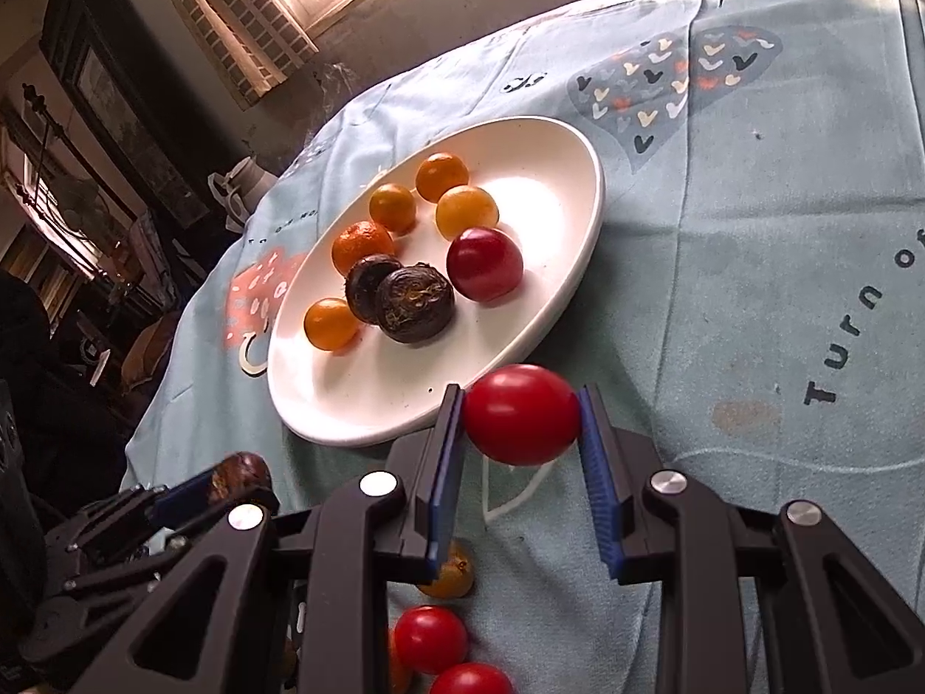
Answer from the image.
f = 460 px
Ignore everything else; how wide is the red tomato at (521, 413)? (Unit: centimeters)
3.0 centimeters
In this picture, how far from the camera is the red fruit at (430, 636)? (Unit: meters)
0.130 meters
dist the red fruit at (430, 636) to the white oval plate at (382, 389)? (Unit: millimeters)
145 millimeters
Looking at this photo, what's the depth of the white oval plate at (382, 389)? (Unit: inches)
9.7 inches
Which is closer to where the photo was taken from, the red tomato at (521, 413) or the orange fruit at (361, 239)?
the red tomato
